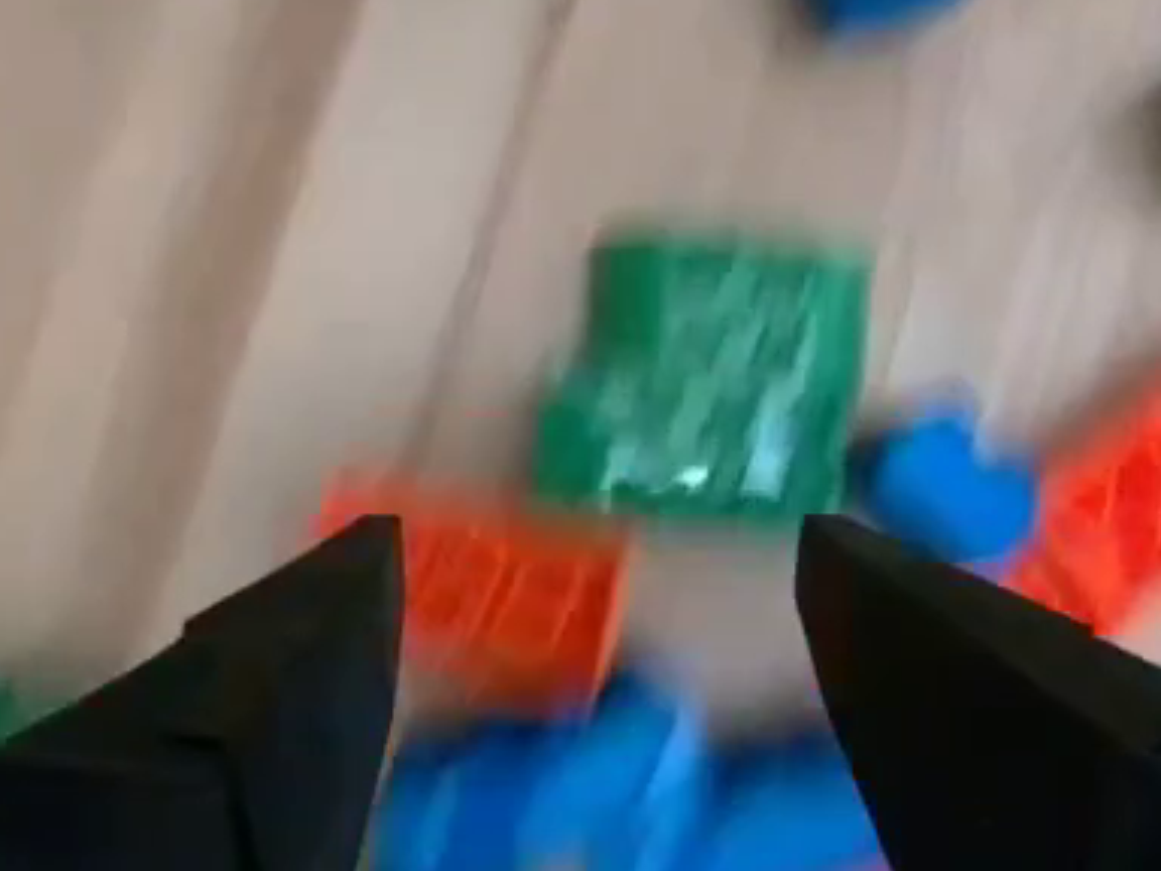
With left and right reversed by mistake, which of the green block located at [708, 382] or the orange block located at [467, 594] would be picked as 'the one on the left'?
The green block
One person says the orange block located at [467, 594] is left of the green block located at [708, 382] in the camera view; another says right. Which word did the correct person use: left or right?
Left
